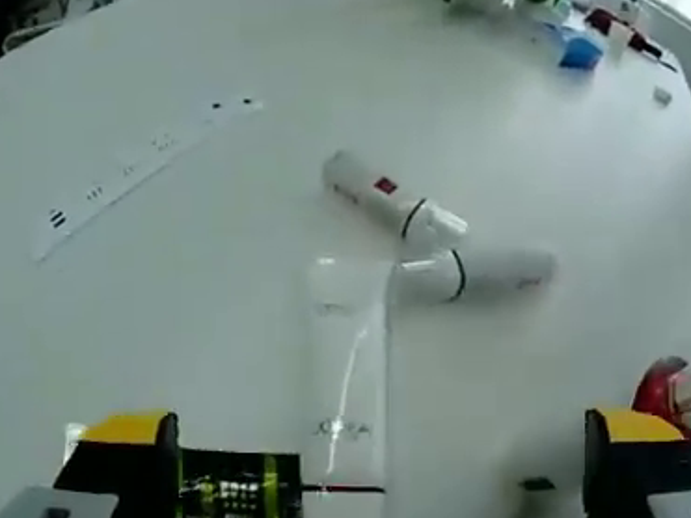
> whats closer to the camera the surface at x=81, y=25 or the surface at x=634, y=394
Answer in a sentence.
Of the two, the surface at x=81, y=25 and the surface at x=634, y=394, the one nearest the camera is the surface at x=634, y=394.
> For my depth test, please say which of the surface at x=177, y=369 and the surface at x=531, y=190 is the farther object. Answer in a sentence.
Checking the surface at x=177, y=369 against the surface at x=531, y=190, the farther from the camera turns out to be the surface at x=531, y=190.
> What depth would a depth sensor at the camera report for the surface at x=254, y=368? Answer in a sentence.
The camera is separated from the surface at x=254, y=368 by 9.1 in.
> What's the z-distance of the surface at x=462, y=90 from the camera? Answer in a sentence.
Measured from the camera, the surface at x=462, y=90 is 18.0 in away.
